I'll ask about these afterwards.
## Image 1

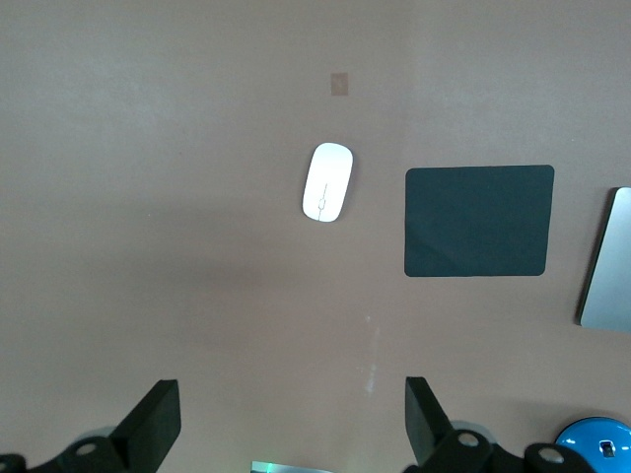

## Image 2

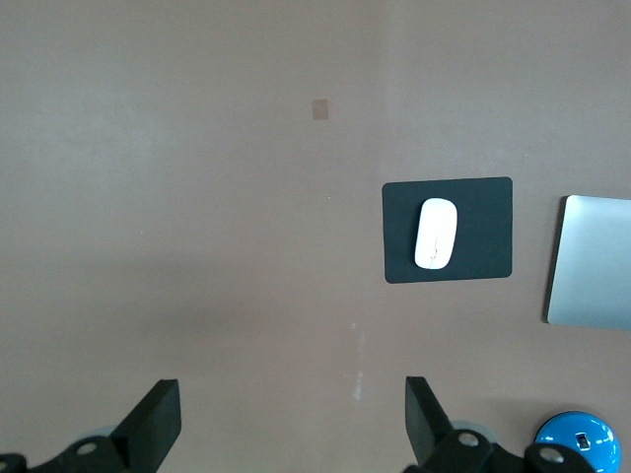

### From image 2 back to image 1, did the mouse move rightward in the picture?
No

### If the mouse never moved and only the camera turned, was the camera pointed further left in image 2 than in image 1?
Yes

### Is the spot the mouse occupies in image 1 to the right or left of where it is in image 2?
Left

